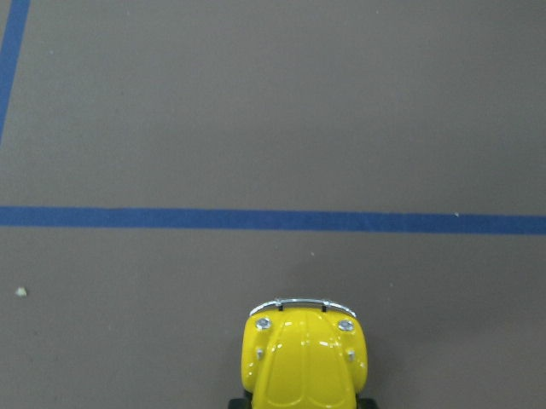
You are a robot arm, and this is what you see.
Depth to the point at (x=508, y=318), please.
0.193 m
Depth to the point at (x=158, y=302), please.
0.187 m
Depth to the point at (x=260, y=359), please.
0.143 m
